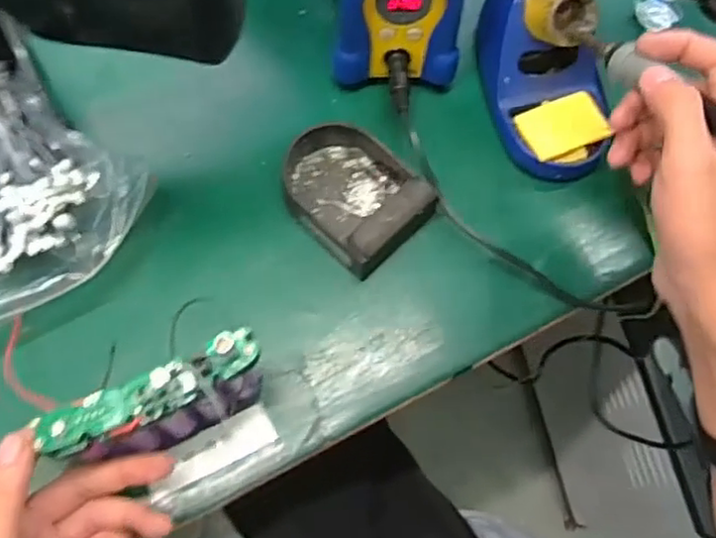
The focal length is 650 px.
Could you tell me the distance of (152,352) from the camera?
42.2cm

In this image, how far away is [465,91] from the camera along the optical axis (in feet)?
1.691

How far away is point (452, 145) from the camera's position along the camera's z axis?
52.0 cm

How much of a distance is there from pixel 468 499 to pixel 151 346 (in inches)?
29.80

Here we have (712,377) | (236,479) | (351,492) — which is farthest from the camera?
(351,492)

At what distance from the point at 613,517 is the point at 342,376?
0.770 metres

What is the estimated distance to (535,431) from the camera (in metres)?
1.132

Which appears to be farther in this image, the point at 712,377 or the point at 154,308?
the point at 154,308

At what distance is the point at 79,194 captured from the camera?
1.299ft

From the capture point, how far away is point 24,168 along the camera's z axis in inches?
16.26

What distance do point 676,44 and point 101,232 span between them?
1.166 ft

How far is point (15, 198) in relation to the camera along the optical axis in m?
0.395

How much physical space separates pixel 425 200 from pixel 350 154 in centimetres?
7.8

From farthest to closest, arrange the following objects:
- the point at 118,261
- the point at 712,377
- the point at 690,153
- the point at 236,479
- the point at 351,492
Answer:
1. the point at 351,492
2. the point at 118,261
3. the point at 236,479
4. the point at 712,377
5. the point at 690,153

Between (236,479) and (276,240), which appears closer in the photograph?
(236,479)

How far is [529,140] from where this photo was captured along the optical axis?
48.6cm

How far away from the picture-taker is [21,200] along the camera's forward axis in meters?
0.392

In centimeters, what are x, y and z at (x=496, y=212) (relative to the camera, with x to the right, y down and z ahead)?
(11.1, -4.5, 51.9)

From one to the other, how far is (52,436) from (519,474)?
0.929 metres

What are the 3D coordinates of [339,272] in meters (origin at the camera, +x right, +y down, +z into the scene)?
(-0.013, 0.003, 0.454)

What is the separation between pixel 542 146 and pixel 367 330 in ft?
0.630

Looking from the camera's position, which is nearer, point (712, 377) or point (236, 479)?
point (712, 377)

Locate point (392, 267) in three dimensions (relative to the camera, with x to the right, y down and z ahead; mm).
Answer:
(25, -1, 457)
